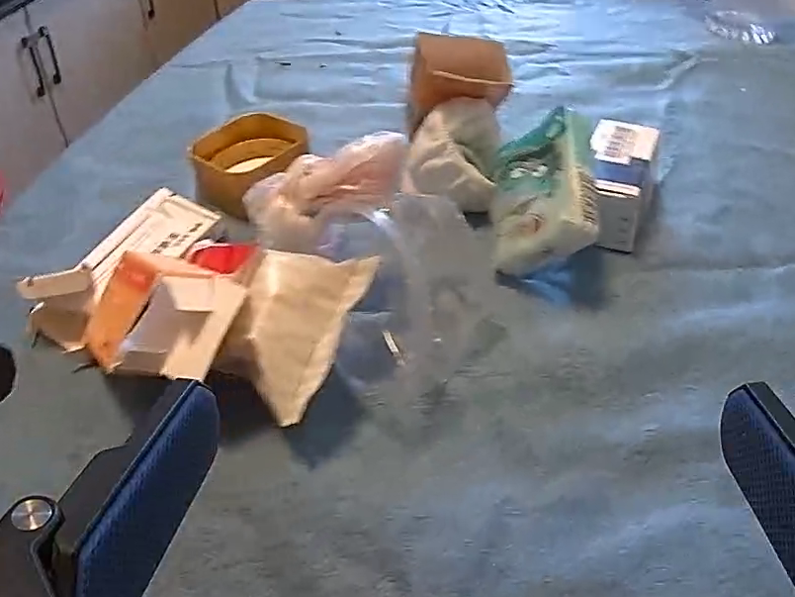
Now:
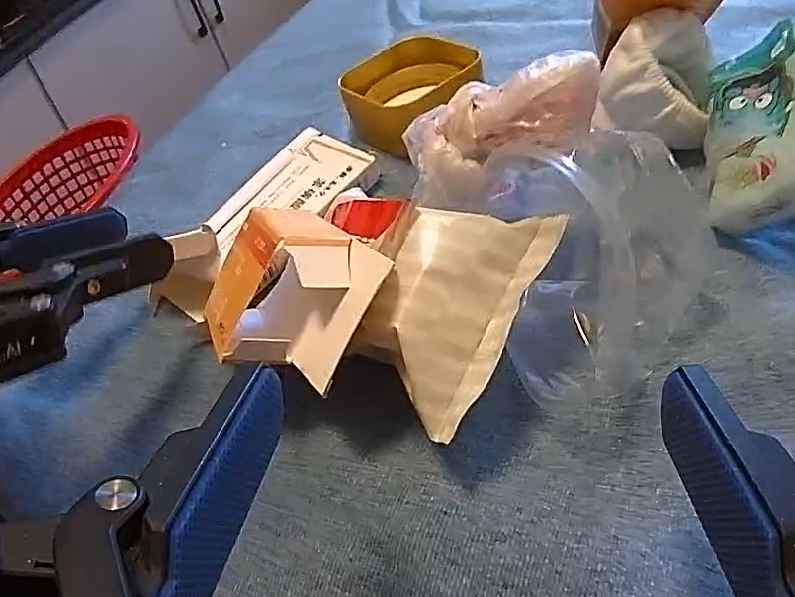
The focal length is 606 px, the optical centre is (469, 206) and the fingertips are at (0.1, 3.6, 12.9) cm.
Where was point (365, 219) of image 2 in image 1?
[221, 259]
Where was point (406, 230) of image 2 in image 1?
[256, 266]
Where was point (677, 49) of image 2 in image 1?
[472, 131]
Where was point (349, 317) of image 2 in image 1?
[214, 333]
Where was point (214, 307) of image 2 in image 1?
[94, 333]
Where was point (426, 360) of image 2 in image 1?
[275, 364]
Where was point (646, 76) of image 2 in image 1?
[444, 153]
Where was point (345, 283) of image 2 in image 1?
[210, 307]
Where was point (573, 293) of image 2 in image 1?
[384, 321]
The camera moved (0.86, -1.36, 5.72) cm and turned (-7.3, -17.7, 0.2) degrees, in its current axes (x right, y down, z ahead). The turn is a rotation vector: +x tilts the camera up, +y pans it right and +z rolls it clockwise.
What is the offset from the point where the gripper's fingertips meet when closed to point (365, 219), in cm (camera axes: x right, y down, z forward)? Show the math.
Same point in image 1: (221, 259)
Lens distortion: too large to triangulate
Depth by eye ≈ 19.6 cm
Right of the camera = (x - centre x) · depth / focal length = (365 - 469) · 19.6 / 606 = -3.4 cm
Down from the camera = (y - centre y) · depth / focal length = (219 - 206) · 19.6 / 606 = 0.4 cm
From the fingertips = (right, down, depth) - fingertips = (-3.4, 0.4, 19.6) - (0.1, 3.6, 12.9) = (-3.5, -3.2, 6.7) cm
Would the fingertips close on that exact spot? no
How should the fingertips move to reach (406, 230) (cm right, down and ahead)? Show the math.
Same point in image 1: (256, 266)
Lens distortion: too large to triangulate
Depth by eye ≈ 17.9 cm
Right of the camera = (x - centre x) · depth / focal length = (406 - 469) · 17.9 / 606 = -1.9 cm
Down from the camera = (y - centre y) · depth / focal length = (230 - 206) · 17.9 / 606 = 0.7 cm
From the fingertips = (right, down, depth) - fingertips = (-1.9, 0.7, 17.9) - (0.1, 3.6, 12.9) = (-2.0, -2.9, 5.0) cm
Would the fingertips close on that exact spot? no
